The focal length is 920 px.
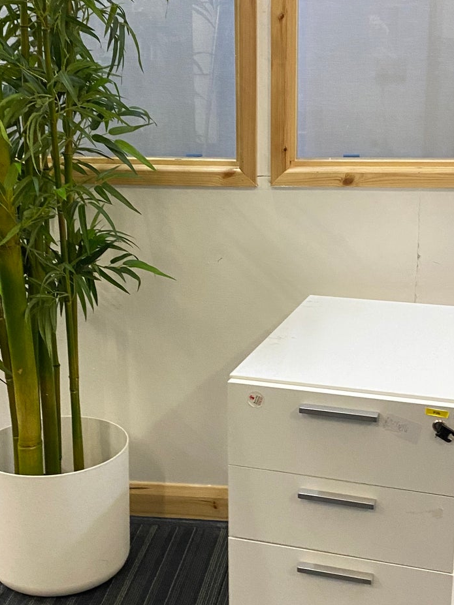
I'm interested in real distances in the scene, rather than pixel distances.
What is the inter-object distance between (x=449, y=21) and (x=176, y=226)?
2.61 feet

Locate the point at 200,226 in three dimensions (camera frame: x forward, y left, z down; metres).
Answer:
(2.26, 0.07, -0.19)

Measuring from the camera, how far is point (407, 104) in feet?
7.07

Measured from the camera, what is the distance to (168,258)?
229 cm

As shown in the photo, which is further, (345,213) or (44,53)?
(345,213)

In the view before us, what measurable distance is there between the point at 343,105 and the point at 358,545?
3.46ft

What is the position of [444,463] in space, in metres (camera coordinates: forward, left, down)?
(1.54, -0.37, 0.27)

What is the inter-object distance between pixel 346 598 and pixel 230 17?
1.32 m

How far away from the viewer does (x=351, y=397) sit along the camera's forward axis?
5.17 ft

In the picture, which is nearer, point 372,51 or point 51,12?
point 51,12

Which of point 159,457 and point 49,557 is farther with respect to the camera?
point 159,457

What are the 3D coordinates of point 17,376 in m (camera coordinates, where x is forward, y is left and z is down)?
(1.99, 0.45, 0.16)

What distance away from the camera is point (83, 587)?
6.85 ft

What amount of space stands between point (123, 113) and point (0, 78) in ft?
0.87

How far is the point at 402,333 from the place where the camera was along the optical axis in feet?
6.21

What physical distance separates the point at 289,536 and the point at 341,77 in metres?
1.08

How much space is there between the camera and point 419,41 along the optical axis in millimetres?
2119

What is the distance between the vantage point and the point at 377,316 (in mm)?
2017

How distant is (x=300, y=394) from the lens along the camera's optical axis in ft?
5.27

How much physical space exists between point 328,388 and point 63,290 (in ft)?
2.29

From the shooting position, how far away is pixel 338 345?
1816mm
